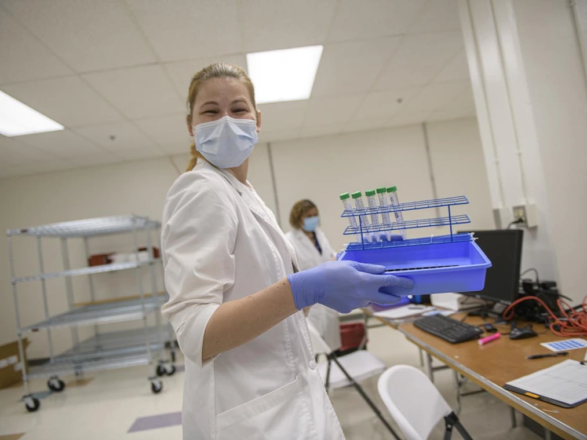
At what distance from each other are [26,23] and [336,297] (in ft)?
7.54

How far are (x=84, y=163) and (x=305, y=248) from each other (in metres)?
3.28

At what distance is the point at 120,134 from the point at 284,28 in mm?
2255

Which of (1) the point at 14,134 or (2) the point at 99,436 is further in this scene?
(1) the point at 14,134

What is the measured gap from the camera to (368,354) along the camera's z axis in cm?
230

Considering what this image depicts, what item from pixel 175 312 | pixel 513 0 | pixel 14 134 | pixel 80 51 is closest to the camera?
pixel 175 312

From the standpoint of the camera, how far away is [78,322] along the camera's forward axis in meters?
3.20

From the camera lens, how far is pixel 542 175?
1591 mm

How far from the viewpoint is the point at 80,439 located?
243 centimetres

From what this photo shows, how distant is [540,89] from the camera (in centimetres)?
161

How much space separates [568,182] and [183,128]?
3.31 metres

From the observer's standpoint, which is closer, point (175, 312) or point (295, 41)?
point (175, 312)

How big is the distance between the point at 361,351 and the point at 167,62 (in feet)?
7.92

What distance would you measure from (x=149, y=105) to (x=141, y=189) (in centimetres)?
191

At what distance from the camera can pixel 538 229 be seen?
1677 mm

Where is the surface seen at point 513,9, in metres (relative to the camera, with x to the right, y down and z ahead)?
(1.03, -0.99, 1.63)

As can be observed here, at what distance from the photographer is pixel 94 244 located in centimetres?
458

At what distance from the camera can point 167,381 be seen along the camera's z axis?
11.1ft

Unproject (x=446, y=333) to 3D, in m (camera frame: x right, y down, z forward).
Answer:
(0.69, 0.52, 1.57)

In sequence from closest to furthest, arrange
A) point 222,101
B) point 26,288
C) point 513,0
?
point 222,101
point 513,0
point 26,288

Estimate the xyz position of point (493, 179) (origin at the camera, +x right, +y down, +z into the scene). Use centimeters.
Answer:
(111, -23, 193)

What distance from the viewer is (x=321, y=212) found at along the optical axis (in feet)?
15.6

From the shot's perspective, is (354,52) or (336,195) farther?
(336,195)
